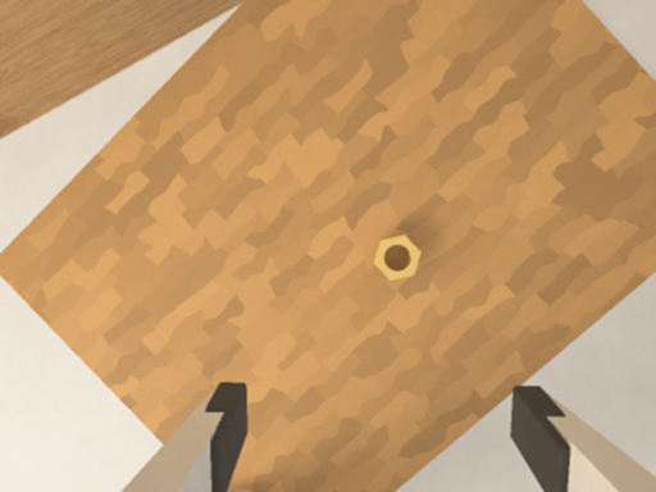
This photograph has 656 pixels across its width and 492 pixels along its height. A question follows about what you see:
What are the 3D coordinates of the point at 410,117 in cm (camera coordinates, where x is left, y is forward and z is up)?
(-6.5, 42.2, 10.1)

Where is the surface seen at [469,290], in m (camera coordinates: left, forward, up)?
(-0.114, 0.432, -0.035)

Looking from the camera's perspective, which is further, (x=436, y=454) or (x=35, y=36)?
(x=35, y=36)

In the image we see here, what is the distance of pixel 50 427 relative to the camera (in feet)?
1.540

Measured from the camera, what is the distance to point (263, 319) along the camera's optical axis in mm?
446

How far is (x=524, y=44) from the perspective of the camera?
1.347ft

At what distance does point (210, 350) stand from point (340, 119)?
218mm

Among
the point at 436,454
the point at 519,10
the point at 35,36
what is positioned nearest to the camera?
the point at 519,10

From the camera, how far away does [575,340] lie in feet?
1.417

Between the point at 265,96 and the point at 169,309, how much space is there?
19.2 cm

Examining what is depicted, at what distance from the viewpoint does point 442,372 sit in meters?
0.440

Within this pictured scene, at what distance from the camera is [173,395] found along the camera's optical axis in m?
0.458

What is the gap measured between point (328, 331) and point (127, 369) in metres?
0.175

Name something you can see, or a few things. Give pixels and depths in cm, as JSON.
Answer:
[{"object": "nut", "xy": [404, 269], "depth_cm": 41.7}]

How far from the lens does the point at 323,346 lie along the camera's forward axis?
445 millimetres

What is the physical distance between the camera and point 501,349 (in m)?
0.435

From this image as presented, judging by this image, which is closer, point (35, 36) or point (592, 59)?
point (592, 59)

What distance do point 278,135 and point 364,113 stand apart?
0.070 meters
